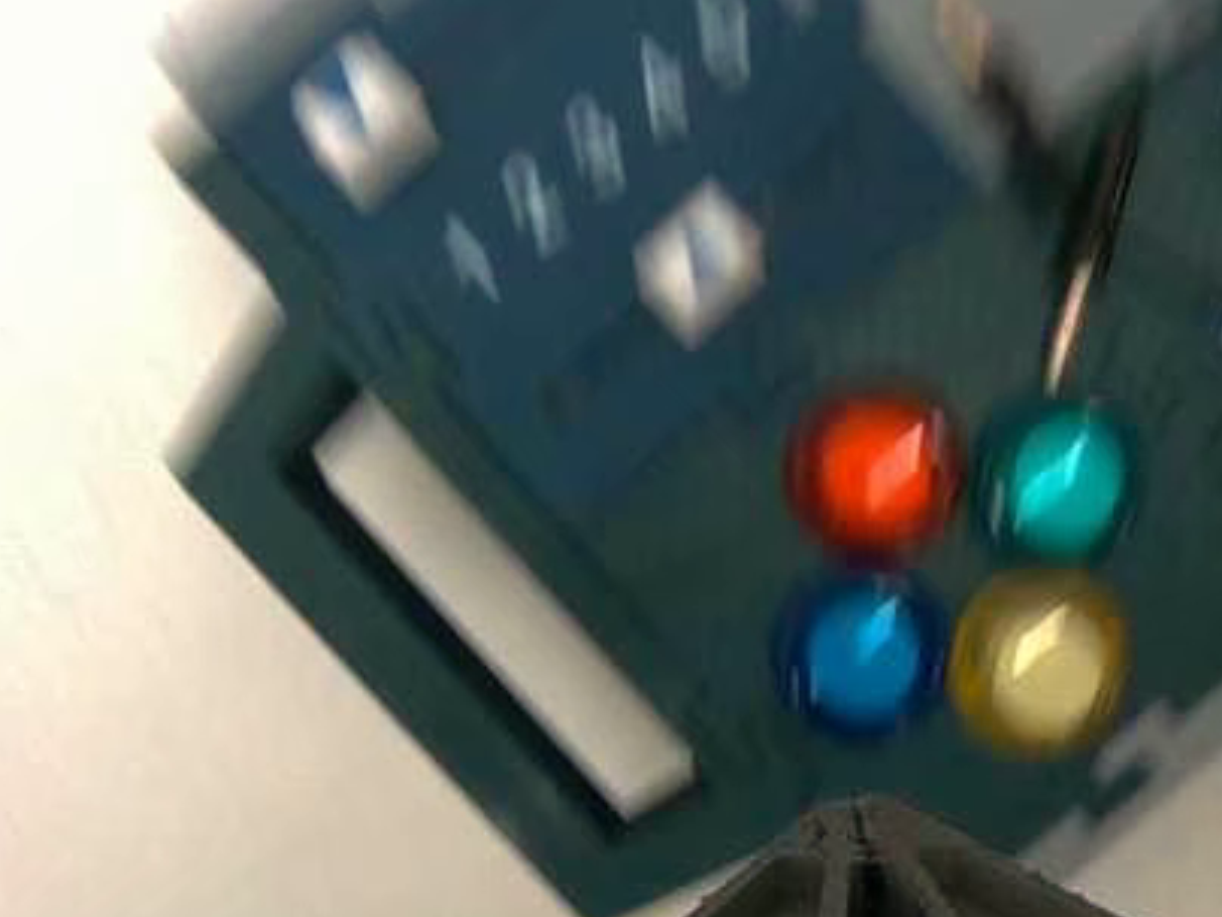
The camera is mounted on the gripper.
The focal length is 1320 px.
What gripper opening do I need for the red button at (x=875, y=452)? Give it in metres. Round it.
0.03 m

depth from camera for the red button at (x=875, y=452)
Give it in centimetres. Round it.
23 cm

